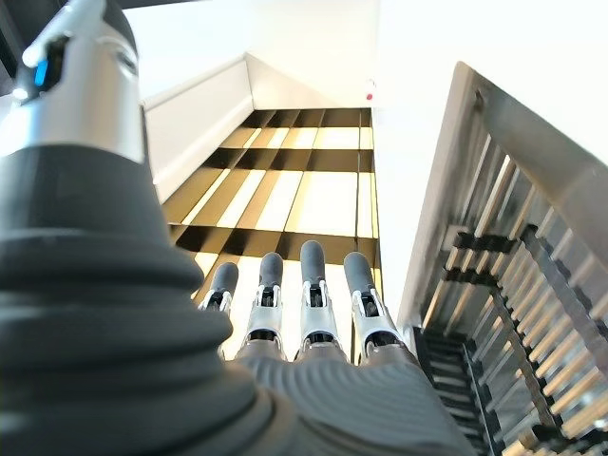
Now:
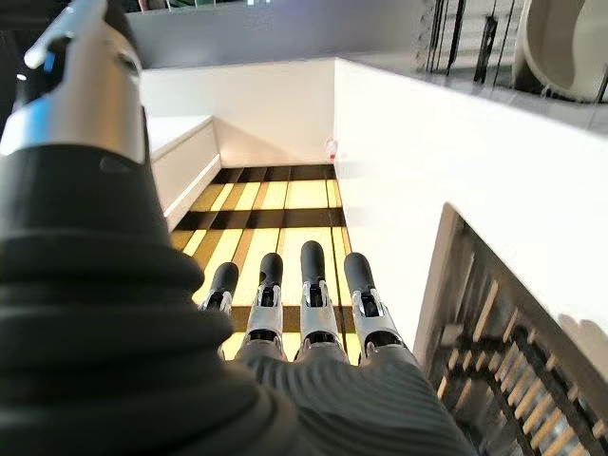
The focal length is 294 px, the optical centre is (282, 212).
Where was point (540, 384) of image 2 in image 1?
[543, 278]
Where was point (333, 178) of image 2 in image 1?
[369, 125]
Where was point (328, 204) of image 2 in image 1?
[359, 148]
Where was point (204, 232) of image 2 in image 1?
[229, 171]
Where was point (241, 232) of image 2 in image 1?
[266, 171]
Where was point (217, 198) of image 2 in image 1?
[246, 141]
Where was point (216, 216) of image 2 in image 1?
[242, 155]
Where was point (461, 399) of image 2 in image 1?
[458, 308]
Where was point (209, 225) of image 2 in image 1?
[236, 164]
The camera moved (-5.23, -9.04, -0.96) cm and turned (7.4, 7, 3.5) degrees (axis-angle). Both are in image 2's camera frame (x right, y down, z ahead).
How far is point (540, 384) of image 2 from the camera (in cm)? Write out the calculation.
Same point in image 1: (543, 278)
Lens distortion: too large to triangulate
Depth by eye ≈ 30.8 cm
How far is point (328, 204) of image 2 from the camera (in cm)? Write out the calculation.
Same point in image 1: (359, 148)
Lens distortion: small
Corrected for the turn = (359, 148) rotated by (-7.4, -7, -3.5) degrees = (318, 185)
Parallax in y = 185 - 204 = -19 px
Pixels from centre = 185 - 212 = -27 px
Depth = (focal length · move down - pixels from centre · move ahead) / parallax = (294 · (-9.04) - (-27) · (-0.96)) / (-19) = (-2657.76 - 25.92) / (-19) = -2683.68 / (-19) = 141.2 cm
